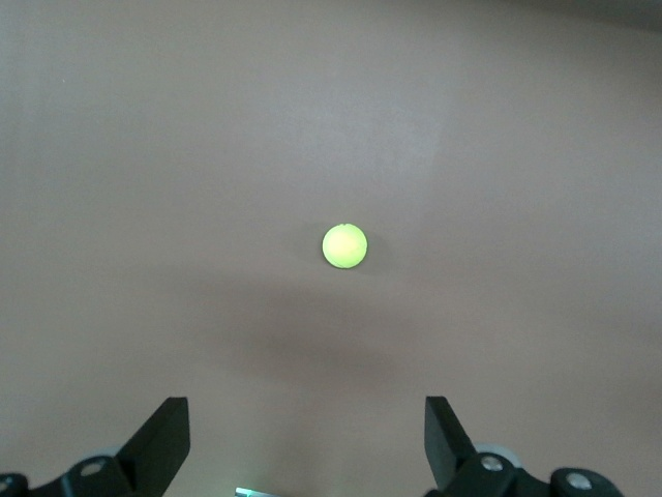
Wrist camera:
Is the yellow-green tennis ball at (345,242) positioned to the left or right of the gripper in this frame?
=> Right
How far is the yellow-green tennis ball at (345,242) in front of your fingers, counting only the gripper's forward direction?
=> Roughly 423 mm
